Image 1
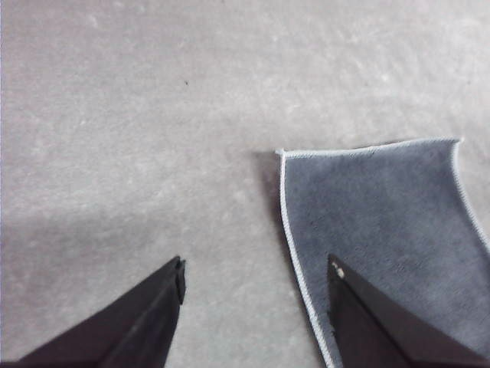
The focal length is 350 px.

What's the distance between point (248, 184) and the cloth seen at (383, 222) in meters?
Around 0.145 m

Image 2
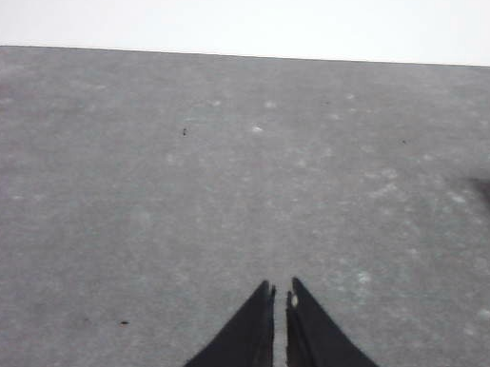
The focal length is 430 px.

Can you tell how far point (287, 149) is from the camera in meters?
Around 0.445 m

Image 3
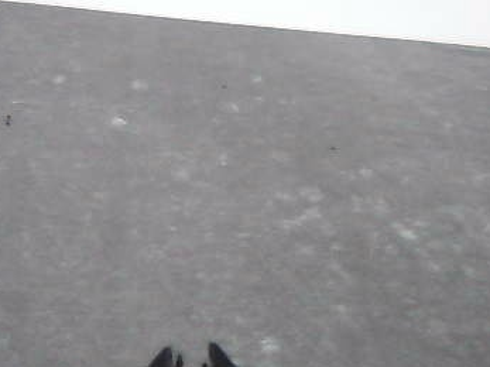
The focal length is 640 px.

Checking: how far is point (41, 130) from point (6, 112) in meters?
Around 0.037 m

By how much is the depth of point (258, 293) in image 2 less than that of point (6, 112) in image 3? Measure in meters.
0.338 m

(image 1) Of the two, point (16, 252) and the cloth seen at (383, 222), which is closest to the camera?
Point (16, 252)

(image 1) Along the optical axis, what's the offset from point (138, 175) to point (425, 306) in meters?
Around 0.055 m

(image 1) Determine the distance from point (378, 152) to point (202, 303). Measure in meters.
Around 0.248 m

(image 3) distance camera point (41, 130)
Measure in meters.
Around 0.439 m

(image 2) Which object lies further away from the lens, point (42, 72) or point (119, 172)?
Point (42, 72)

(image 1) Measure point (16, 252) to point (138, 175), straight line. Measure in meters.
Around 0.090 m

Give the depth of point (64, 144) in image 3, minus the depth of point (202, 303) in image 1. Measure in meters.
0.186 m

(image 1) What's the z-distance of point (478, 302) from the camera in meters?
Around 0.346 m

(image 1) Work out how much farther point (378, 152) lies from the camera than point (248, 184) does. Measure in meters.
Around 0.081 m

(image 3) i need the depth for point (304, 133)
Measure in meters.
Around 0.511 m

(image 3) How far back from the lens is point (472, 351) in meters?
Around 0.319 m

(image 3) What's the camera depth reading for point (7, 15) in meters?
Around 0.641 m

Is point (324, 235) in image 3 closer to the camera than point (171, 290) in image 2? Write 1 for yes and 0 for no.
0

